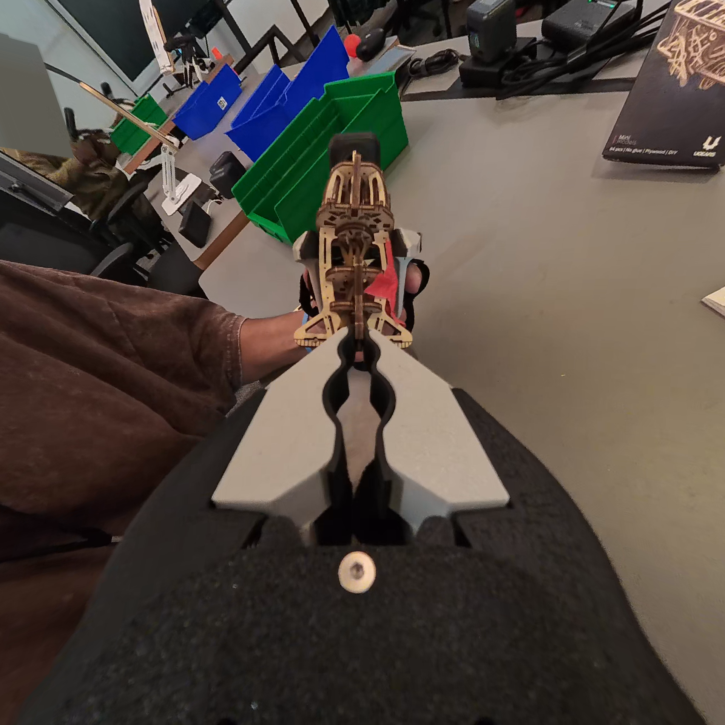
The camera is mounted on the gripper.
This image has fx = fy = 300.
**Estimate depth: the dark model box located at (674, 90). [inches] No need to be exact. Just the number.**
10

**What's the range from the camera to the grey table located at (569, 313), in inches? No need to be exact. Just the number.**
11

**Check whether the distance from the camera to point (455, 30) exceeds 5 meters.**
No.

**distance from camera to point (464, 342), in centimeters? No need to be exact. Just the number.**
32

